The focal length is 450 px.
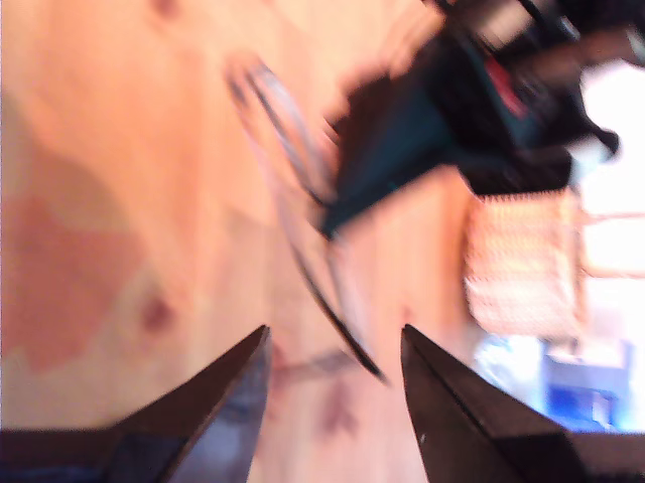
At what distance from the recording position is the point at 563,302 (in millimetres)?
500

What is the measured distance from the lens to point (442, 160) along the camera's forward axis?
0.186 m

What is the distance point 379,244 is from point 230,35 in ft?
0.683

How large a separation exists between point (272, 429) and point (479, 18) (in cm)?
24.8

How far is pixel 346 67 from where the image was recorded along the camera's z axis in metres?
0.368

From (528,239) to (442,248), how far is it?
9.6cm

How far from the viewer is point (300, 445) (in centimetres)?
30.6

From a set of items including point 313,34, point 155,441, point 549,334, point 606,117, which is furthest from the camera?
point 606,117

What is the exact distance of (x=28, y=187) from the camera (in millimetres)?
178

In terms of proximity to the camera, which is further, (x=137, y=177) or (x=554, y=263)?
(x=554, y=263)

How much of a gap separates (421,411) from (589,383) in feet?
1.606

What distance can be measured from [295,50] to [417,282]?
254 mm

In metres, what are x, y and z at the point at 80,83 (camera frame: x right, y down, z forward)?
(-0.107, -0.069, 0.196)

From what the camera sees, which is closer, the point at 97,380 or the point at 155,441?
the point at 155,441

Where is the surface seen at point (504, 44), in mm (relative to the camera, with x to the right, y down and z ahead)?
(65, -75, 172)

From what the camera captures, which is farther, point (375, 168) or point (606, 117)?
point (606, 117)

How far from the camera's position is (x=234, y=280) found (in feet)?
0.859

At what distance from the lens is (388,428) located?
1.329 feet

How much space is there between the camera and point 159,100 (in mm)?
227

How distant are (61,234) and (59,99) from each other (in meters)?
0.056

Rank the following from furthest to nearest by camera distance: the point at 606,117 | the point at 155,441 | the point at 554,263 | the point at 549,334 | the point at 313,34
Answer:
1. the point at 606,117
2. the point at 549,334
3. the point at 554,263
4. the point at 313,34
5. the point at 155,441

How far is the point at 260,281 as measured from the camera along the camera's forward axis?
280mm

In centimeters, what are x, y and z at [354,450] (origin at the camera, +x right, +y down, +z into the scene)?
(1.9, 16.2, 35.9)
